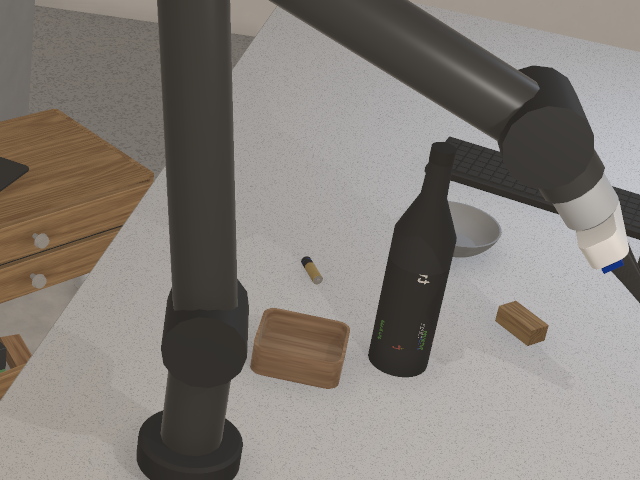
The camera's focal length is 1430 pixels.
**how far is it the battery at (311, 270) to the bottle at (416, 274)
A) 1 ft
B) 2 ft**
A)

**the depth at the tray at (300, 348)?
A) 6 ft
B) 10 ft**
A)

**the bottle at (416, 274) broader than 0.11 ft
A) Yes
B) No**
A)

**Estimate how far from the lens the bottle at (416, 274) is.
A) 3 ft
B) 6 ft**
B)

**From this vantage point, how far off is the battery at (311, 270)?
A) 2 ft
B) 6 ft
C) 4 ft
D) 3 ft**
B)

